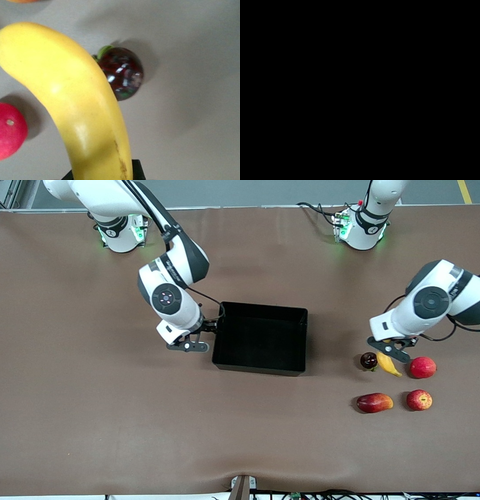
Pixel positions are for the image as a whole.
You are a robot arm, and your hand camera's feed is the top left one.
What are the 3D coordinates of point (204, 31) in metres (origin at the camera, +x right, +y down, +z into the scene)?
(0.102, -0.070, 0.254)

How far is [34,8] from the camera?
266mm

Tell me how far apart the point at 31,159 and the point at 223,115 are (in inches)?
11.92

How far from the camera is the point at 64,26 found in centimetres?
26.9

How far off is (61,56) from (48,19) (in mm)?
179

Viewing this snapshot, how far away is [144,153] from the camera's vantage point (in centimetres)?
31.7

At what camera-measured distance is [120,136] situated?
11.7cm

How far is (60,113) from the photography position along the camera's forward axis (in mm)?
115

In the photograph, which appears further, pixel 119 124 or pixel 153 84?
pixel 153 84

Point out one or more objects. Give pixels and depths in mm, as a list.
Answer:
- banana (82, 123): 112 mm

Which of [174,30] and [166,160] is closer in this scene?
[174,30]

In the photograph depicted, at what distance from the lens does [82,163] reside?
0.116m

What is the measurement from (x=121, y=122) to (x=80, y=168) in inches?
1.36

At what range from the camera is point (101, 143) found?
0.113 metres

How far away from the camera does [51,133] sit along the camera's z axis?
32.2cm

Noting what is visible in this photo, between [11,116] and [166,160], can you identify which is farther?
[166,160]

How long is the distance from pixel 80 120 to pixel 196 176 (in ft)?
0.915

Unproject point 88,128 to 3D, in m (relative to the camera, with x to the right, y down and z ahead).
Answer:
(-0.017, 0.021, 0.112)
